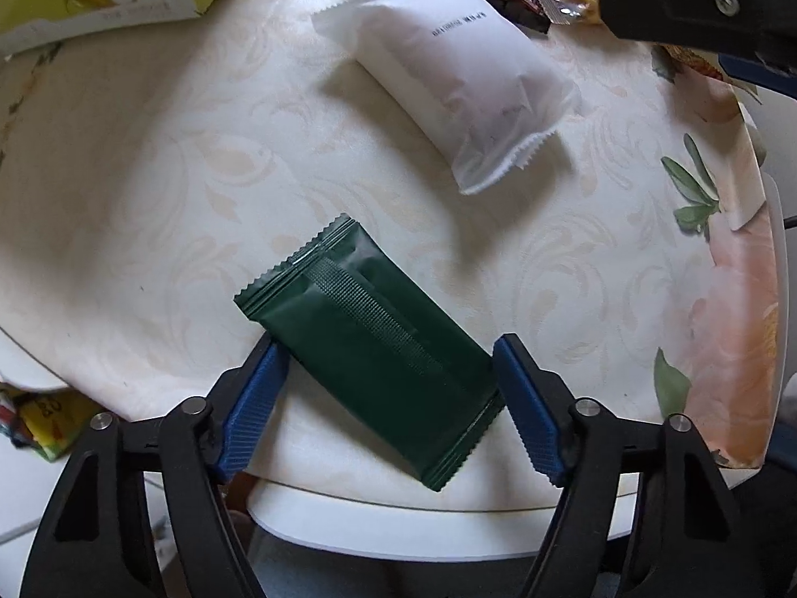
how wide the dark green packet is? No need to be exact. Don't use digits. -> forty-seven millimetres
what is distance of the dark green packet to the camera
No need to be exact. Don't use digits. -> one hundred eleven millimetres
